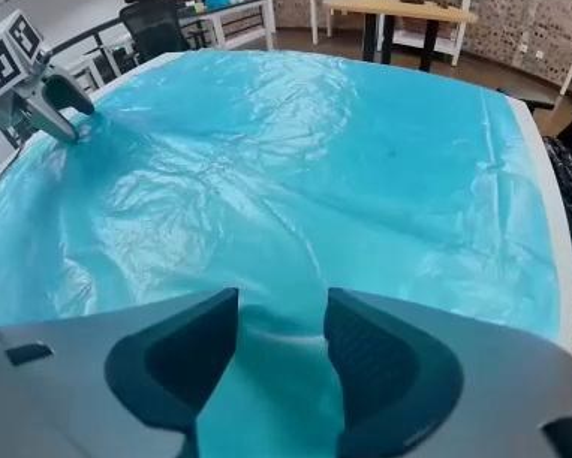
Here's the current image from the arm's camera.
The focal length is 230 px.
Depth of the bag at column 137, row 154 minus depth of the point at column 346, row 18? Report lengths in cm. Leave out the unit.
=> -225.0
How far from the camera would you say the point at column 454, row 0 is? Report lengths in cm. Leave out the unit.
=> 149.1
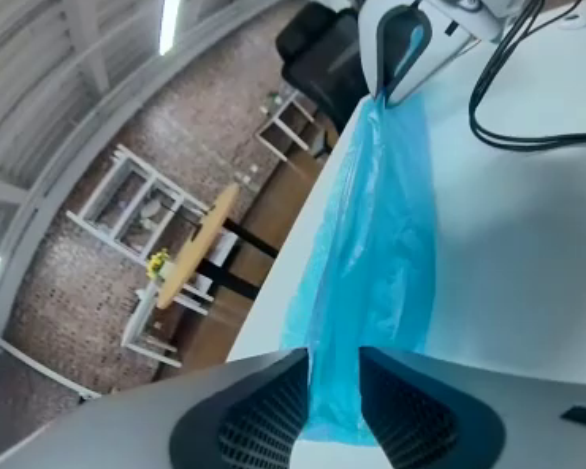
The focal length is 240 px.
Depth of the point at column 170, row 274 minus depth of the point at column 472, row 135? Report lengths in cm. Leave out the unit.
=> 148.9
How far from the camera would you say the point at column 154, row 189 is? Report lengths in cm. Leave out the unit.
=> 323.6
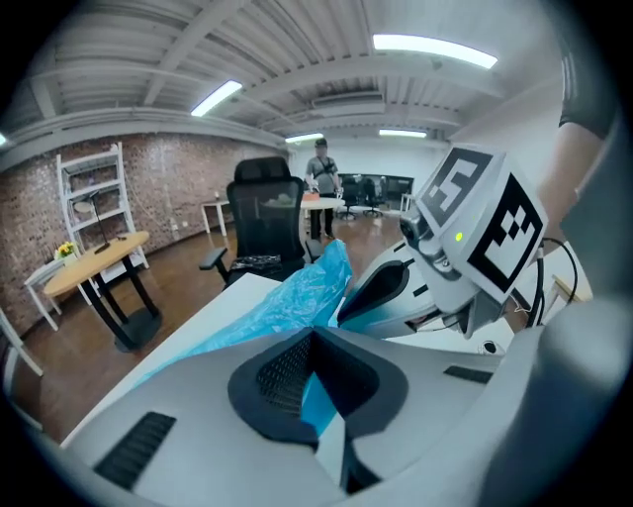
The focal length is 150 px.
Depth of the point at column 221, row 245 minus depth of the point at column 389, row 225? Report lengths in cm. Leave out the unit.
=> -105.3
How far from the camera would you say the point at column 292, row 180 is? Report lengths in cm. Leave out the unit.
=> 92.1
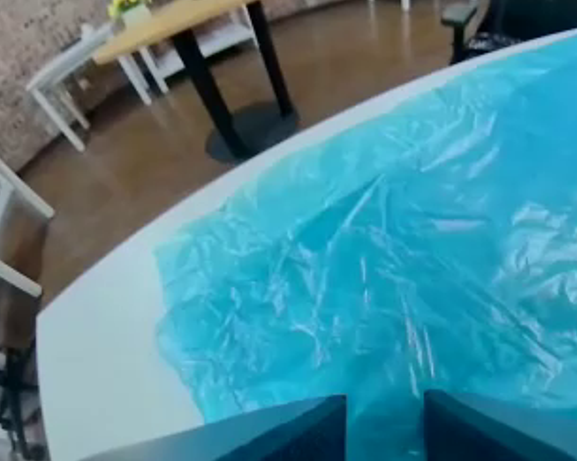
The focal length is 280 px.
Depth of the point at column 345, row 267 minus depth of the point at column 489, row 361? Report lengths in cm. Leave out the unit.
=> 5.0
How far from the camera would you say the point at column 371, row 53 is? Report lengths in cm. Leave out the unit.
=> 195.4
